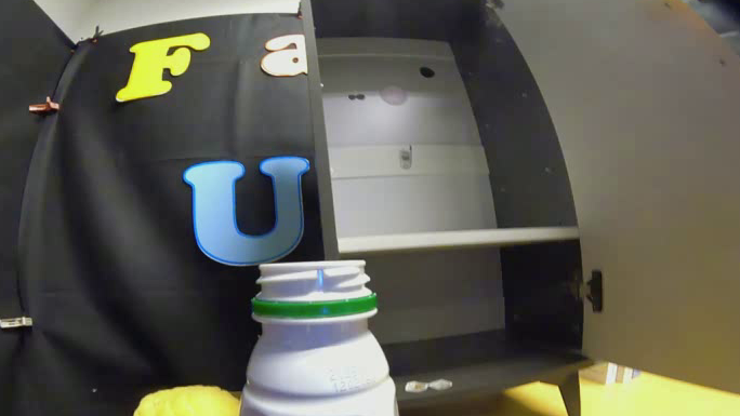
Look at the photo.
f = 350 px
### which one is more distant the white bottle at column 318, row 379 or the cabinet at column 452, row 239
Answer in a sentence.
Between the white bottle at column 318, row 379 and the cabinet at column 452, row 239, the more distant from the lens is the cabinet.

